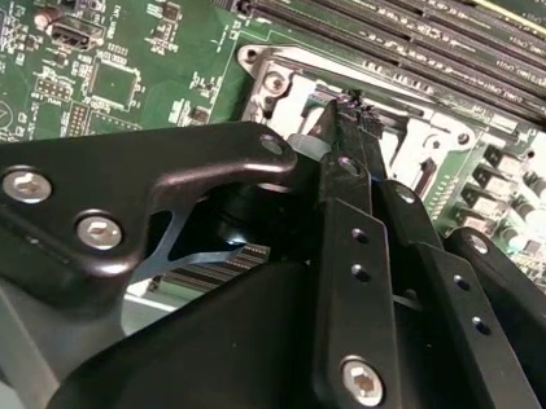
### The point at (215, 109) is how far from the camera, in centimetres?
The camera is 20.3 cm from the point at (215, 109).

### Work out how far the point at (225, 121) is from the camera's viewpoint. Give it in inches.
Close to 8.1 in.

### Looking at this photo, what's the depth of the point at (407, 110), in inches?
About 7.9 in.

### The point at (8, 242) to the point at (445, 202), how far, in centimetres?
Roughly 18.9 cm.

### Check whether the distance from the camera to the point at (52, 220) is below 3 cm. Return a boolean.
False

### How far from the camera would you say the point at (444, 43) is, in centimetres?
Estimated at 18.7 cm.

